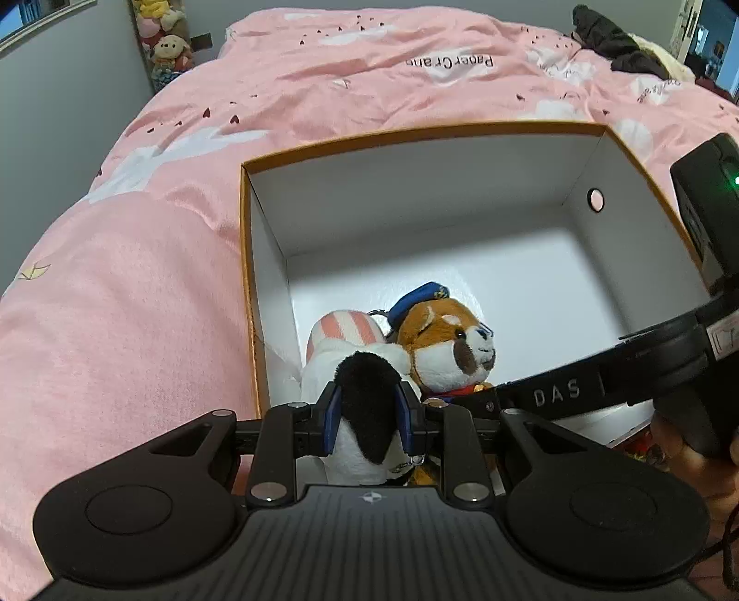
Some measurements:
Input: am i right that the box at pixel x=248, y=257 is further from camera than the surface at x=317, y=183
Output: no
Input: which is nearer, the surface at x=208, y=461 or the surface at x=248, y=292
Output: the surface at x=208, y=461
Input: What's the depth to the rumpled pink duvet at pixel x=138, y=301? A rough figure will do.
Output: 0.14m
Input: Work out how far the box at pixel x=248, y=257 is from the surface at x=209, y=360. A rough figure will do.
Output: 0.06m
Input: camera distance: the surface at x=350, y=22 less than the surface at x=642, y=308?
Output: no
